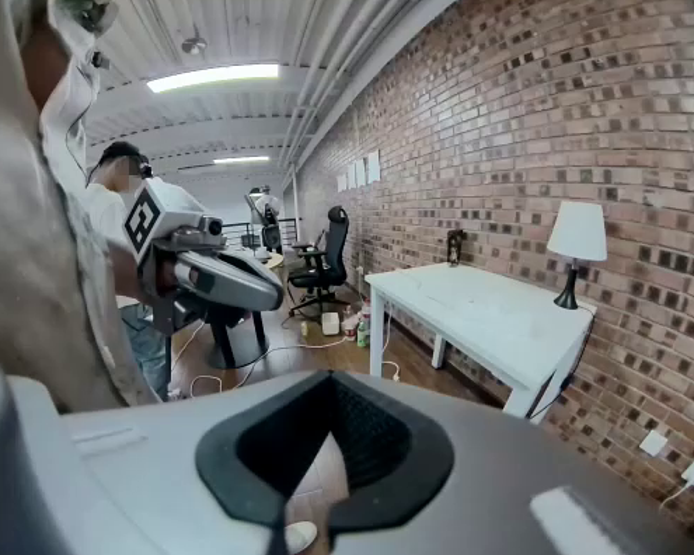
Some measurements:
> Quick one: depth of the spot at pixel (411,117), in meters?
I'd say 1.261 m.
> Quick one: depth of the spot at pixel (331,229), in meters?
I'd say 2.223 m.
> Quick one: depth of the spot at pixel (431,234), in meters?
I'd say 1.350 m.
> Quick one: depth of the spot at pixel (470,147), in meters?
I'd say 0.930 m.
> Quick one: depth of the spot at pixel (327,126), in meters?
I'd say 2.801 m.
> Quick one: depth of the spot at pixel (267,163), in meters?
I'd say 4.304 m.
